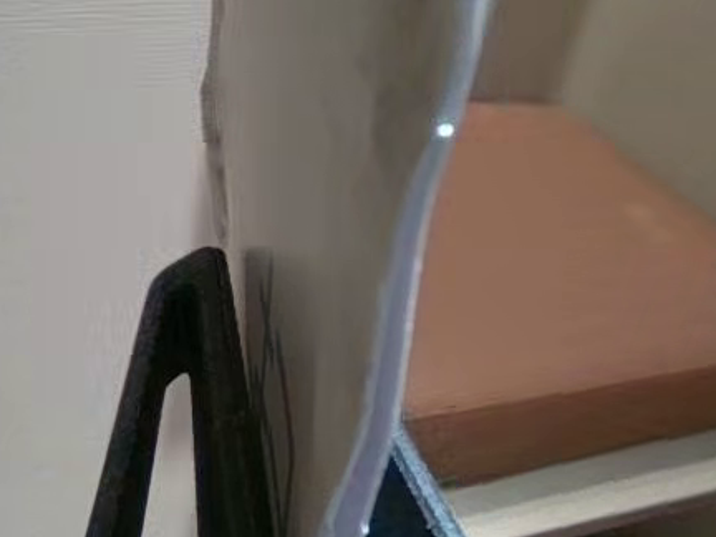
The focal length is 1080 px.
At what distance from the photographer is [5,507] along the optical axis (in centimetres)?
40.8

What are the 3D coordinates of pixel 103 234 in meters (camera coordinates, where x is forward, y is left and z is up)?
(0.361, 0.087, 0.012)

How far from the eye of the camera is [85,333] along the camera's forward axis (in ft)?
1.25

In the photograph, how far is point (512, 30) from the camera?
3.964ft

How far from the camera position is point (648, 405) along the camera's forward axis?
2.968 ft

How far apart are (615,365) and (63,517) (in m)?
0.54

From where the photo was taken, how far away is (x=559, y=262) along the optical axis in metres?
0.97

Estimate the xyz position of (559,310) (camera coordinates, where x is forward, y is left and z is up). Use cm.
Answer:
(91.1, -15.5, -3.4)

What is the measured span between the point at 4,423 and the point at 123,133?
12.2 centimetres

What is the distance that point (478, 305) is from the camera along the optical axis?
88.3cm

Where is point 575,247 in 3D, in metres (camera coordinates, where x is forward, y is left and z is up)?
(1.004, -0.183, 0.017)

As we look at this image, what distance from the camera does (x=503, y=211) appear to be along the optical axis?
102.4 cm

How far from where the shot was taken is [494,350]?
0.84m

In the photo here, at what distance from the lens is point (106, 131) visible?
0.34 m

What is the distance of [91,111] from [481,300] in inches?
23.17
